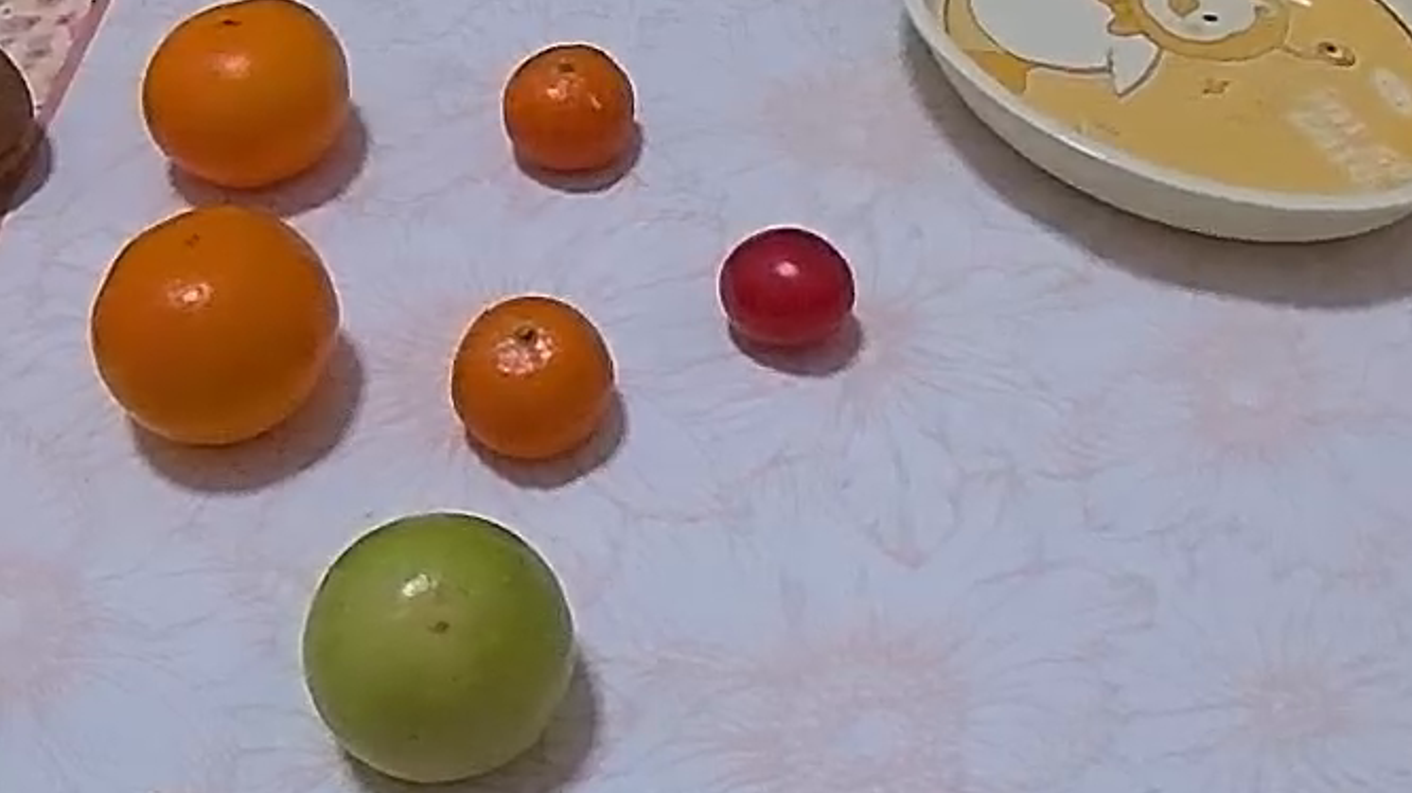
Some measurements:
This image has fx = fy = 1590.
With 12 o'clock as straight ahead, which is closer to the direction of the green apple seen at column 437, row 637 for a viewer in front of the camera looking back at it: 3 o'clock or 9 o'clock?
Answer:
3 o'clock
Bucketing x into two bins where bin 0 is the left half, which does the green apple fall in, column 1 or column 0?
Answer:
column 0
